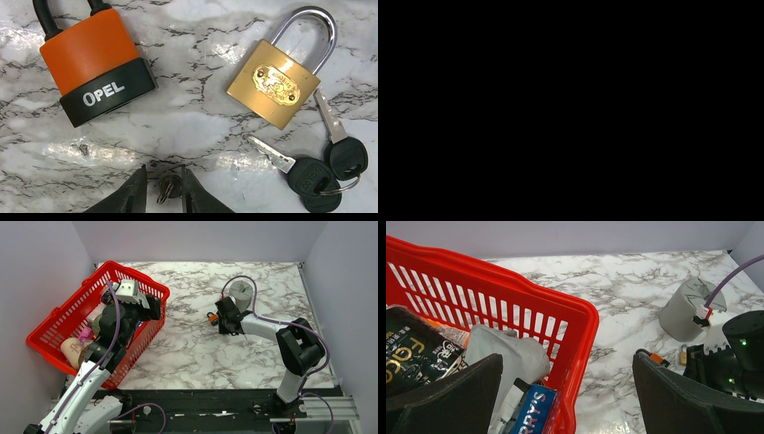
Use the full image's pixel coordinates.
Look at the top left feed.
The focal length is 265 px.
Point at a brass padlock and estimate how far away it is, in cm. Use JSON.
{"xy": [273, 82], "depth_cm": 12.9}
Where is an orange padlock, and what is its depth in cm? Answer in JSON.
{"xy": [95, 66], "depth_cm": 11.8}
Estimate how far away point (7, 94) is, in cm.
14.6
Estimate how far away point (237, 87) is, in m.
0.132
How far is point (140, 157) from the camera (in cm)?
15.4
